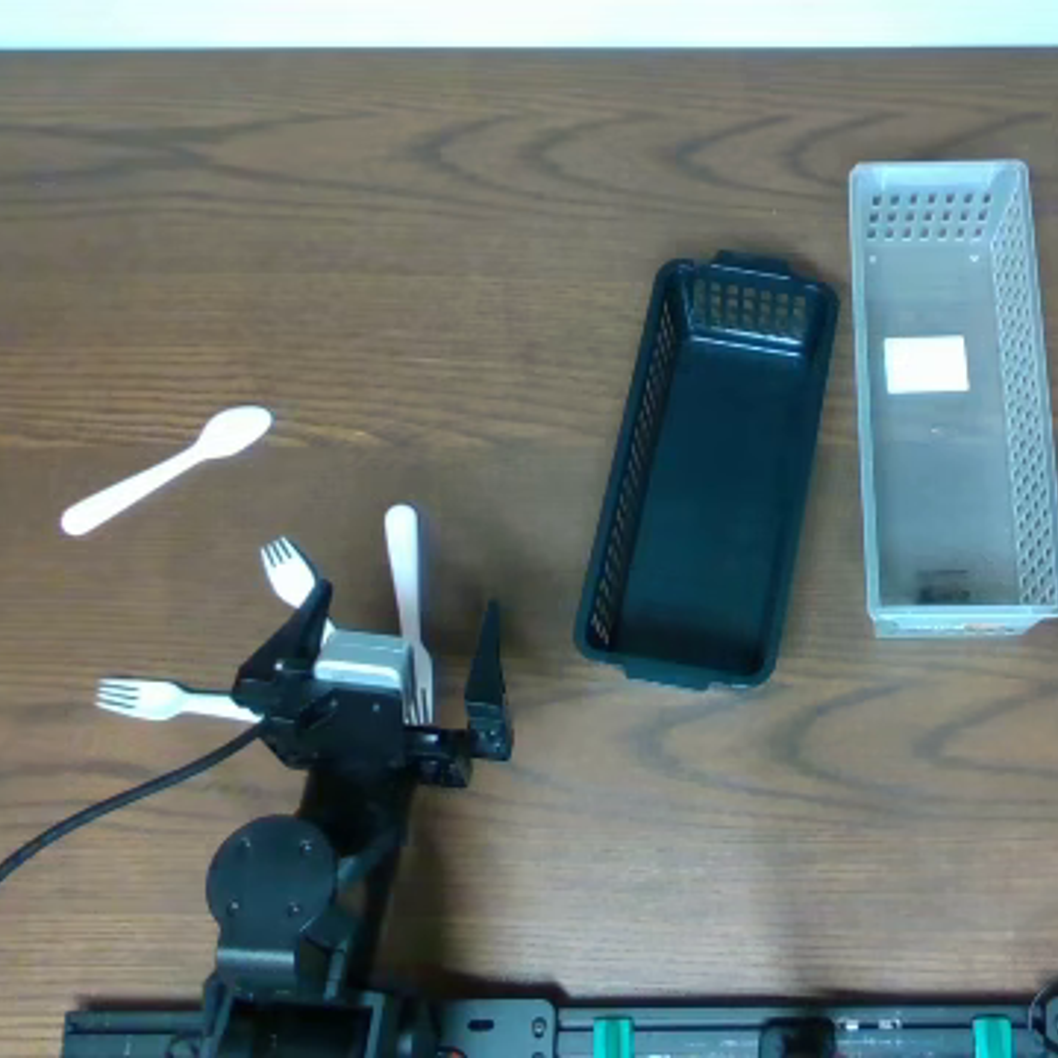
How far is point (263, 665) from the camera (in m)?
0.69
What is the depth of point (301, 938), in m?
0.58
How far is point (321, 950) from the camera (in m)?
0.61
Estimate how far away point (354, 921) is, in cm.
62.7
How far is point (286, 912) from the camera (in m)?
0.58
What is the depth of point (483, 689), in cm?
70.4
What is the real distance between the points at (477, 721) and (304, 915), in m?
0.15
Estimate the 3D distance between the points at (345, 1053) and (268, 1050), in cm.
3.6
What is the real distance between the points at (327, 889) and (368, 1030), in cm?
9.5
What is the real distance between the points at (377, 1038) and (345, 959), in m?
0.04
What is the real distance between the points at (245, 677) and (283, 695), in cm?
2.2
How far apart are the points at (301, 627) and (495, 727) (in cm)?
11.8
